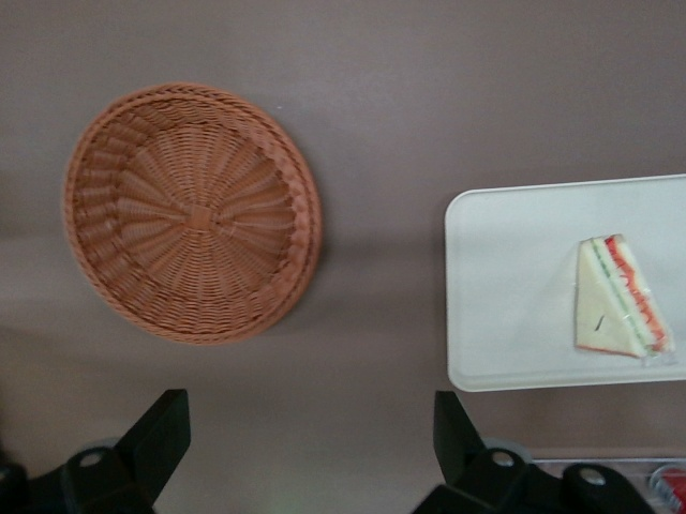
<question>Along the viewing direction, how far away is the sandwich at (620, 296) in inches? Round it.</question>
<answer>18</answer>
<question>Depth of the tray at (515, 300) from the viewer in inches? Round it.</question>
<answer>21</answer>
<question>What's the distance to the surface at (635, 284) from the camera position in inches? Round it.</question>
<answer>18</answer>
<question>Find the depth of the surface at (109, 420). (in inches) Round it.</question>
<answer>23</answer>
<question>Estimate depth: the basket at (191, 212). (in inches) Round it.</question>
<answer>20</answer>
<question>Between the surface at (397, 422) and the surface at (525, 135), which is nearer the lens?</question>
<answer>surface at (525, 135)</answer>
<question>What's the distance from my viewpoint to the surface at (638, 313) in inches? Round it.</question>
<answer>18</answer>
